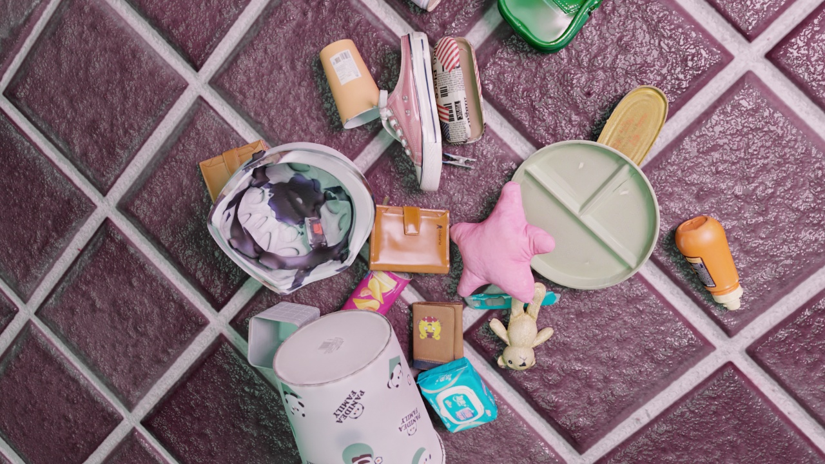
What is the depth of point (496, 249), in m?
0.876
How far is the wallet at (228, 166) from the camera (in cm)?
103.4
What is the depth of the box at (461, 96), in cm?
90.2
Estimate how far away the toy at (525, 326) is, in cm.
94.8
